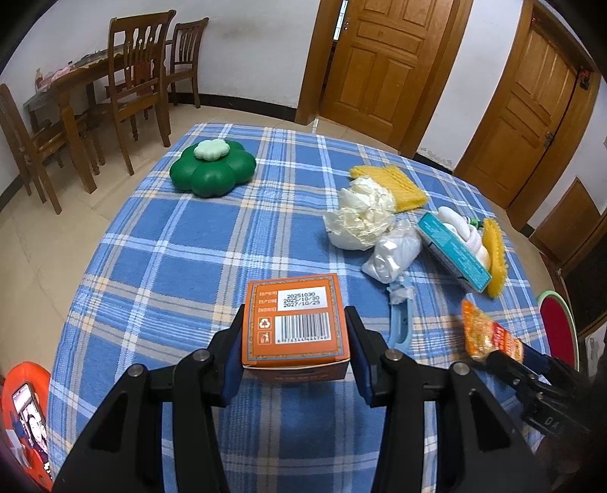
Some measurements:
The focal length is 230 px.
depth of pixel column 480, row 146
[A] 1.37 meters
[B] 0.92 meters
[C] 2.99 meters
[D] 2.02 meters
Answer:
[A]
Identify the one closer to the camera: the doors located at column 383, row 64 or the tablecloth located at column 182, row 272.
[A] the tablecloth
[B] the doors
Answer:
[A]
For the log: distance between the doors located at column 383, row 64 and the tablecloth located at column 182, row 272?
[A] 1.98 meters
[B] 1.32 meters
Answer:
[A]
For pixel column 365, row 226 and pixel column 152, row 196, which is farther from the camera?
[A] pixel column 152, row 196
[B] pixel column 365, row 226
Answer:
[A]
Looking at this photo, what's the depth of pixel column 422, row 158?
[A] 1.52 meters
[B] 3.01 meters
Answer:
[A]
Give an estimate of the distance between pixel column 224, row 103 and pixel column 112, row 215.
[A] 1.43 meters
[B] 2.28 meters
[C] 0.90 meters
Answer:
[A]
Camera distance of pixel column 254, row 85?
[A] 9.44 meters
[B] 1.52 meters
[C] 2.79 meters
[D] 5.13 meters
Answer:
[B]
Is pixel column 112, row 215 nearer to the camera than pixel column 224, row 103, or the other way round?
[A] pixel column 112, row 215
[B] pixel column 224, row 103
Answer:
[A]
